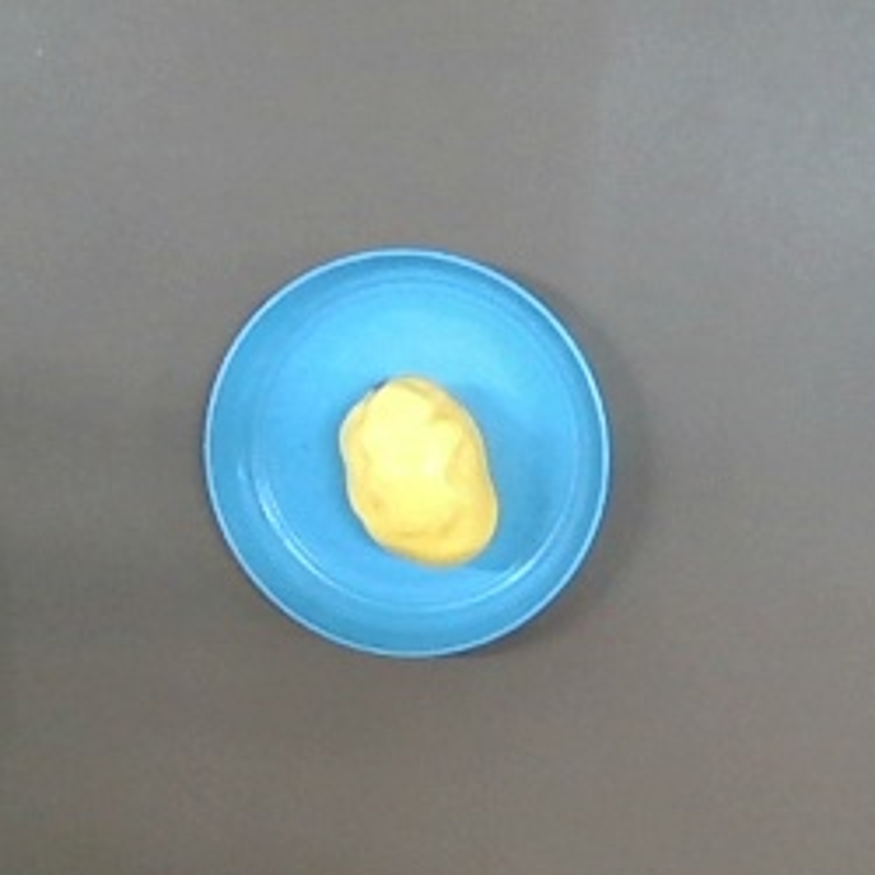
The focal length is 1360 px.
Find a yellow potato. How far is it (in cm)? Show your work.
Position in the image: (414, 463)
Edges: (393, 378), (440, 564)
Apparent span = √((440 - 393)² + (564 - 378)²) = 192 px
Actual span ≈ 9.1 cm
Distance from the camera = focal length · actual span / apparent span = 1360 · 9.1 / 192 = 64.5 cm
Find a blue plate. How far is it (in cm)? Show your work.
Position in the image: (369, 316)
Edges: (406, 250), (406, 656)
Apparent span = 656 - 250 = 406 px
Actual span ≈ 19.9 cm
Distance from the camera = focal length · actual span / apparent span = 1360 · 19.9 / 406 = 66.7 cm
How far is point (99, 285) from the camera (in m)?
0.684
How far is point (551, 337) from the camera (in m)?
0.645
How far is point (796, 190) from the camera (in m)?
0.644
